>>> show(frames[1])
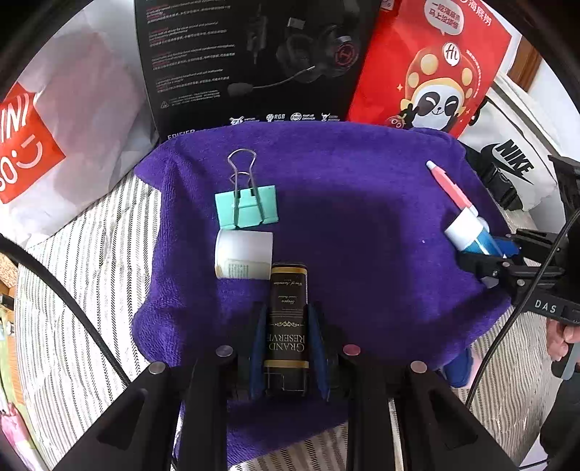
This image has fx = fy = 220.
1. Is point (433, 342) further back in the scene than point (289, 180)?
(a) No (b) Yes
(a) No
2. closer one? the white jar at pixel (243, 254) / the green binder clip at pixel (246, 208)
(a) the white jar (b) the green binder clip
(a) the white jar
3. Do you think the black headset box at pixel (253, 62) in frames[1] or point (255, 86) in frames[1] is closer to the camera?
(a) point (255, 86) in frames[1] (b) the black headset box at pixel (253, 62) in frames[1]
(b) the black headset box at pixel (253, 62) in frames[1]
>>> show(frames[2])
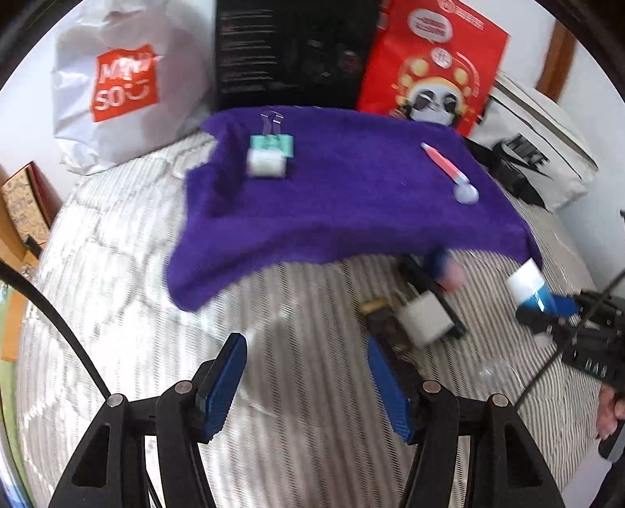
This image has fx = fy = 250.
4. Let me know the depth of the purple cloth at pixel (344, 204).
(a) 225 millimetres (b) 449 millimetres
(a) 225 millimetres
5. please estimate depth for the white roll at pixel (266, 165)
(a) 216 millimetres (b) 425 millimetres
(a) 216 millimetres
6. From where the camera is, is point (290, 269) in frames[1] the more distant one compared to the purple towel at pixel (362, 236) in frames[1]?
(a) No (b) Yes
(a) No
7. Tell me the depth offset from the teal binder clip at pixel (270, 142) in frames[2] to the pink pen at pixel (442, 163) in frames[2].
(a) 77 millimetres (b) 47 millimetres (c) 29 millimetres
(b) 47 millimetres
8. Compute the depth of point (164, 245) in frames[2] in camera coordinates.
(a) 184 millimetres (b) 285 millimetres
(a) 184 millimetres
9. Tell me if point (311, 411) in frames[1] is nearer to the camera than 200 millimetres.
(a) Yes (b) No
(a) Yes
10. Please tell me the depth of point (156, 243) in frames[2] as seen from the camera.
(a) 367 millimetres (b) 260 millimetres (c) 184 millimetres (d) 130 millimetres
(c) 184 millimetres
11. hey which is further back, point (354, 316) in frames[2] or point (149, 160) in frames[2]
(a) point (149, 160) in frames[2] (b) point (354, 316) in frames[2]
(a) point (149, 160) in frames[2]
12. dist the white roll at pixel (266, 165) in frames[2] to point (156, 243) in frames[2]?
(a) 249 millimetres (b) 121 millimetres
(b) 121 millimetres
